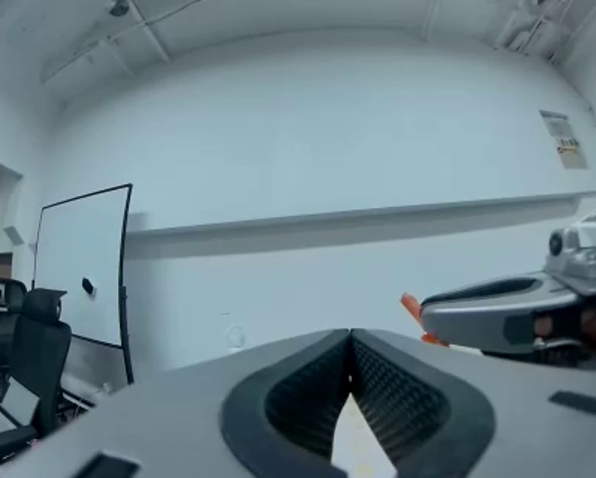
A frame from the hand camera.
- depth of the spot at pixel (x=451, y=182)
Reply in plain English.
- The distance between the lens and the spot at pixel (x=451, y=182) is 1.00 m.
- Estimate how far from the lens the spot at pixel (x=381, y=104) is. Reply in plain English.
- The camera depth at the spot at pixel (x=381, y=104) is 1.15 m.
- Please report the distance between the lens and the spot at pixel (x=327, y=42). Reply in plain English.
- Measured from the camera, the spot at pixel (x=327, y=42) is 1.32 m away.
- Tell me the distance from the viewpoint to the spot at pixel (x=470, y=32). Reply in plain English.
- The spot at pixel (x=470, y=32) is at a depth of 1.05 m.
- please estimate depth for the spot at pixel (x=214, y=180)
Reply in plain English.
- The spot at pixel (x=214, y=180) sits 1.29 m from the camera.
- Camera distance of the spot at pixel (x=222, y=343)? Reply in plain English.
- The camera's distance to the spot at pixel (x=222, y=343) comes out to 1.31 m.
